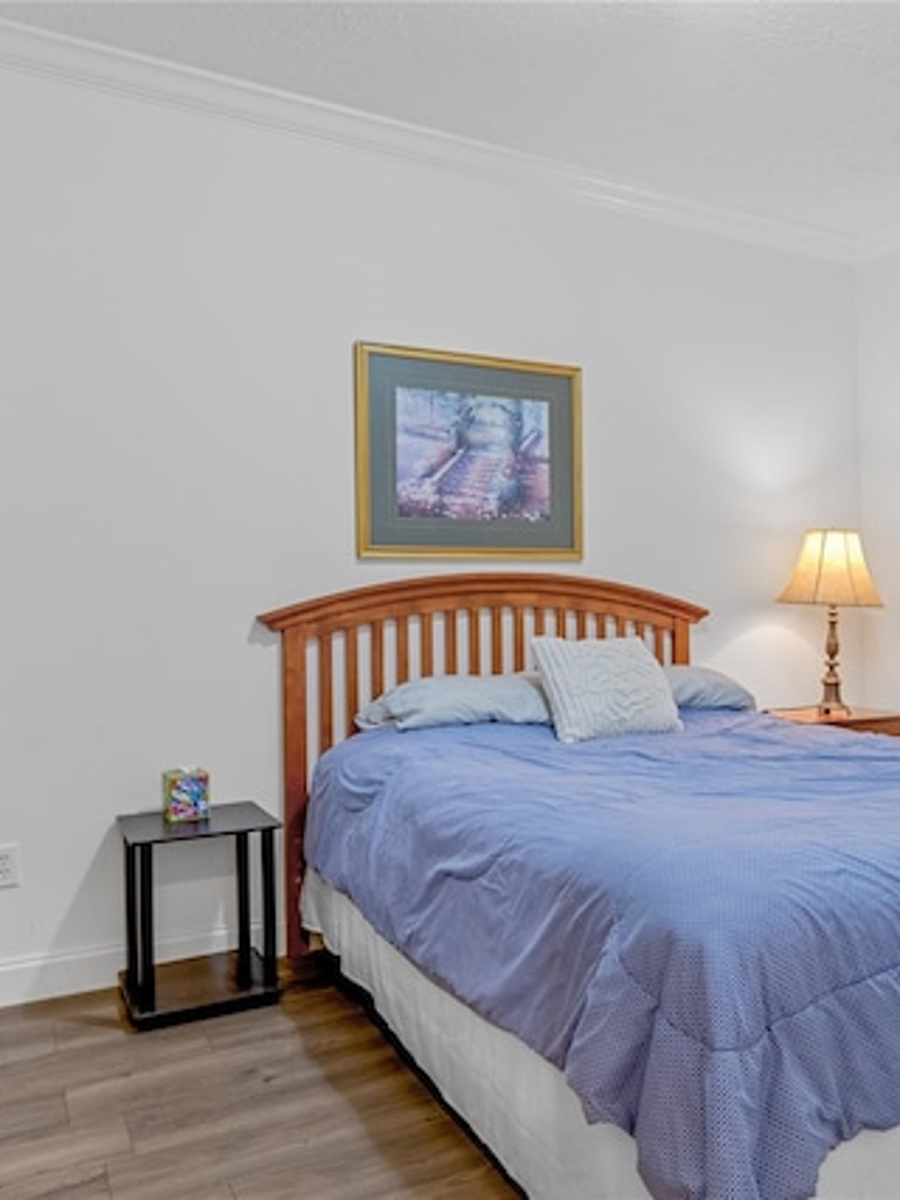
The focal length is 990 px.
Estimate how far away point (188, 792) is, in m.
2.811
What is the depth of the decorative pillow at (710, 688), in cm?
342.7
